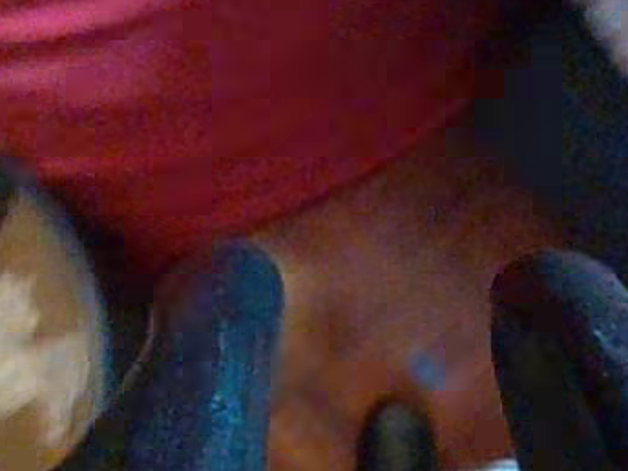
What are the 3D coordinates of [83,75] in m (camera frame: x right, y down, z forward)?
(-0.098, -0.067, 0.309)

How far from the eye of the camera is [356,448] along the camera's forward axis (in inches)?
25.27

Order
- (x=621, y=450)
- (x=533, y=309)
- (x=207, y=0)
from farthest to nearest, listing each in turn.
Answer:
(x=207, y=0)
(x=533, y=309)
(x=621, y=450)

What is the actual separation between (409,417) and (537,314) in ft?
1.853

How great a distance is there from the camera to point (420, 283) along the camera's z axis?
65.9cm

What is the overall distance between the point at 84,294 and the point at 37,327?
0.102m

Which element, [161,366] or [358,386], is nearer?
[161,366]

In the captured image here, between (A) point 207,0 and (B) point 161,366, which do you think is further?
(A) point 207,0

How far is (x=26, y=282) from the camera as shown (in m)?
0.504

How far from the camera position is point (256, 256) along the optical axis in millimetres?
95

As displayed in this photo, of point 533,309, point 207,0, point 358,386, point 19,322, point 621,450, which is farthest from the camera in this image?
point 358,386

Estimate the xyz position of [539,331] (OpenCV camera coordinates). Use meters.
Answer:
(0.026, 0.011, 0.085)

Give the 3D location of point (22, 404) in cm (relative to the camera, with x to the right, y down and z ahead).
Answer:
(-19.5, 11.3, 48.6)

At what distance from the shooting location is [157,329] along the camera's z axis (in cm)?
7.8

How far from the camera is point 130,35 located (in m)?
0.303

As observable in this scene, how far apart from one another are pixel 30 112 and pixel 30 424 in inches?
9.72

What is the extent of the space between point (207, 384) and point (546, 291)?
0.043m

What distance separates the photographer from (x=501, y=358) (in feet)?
0.327

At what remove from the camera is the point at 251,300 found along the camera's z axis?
3.31 inches

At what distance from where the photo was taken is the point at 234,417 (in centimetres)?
6.5

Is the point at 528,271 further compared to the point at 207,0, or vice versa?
the point at 207,0

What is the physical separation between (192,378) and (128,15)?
0.254 m
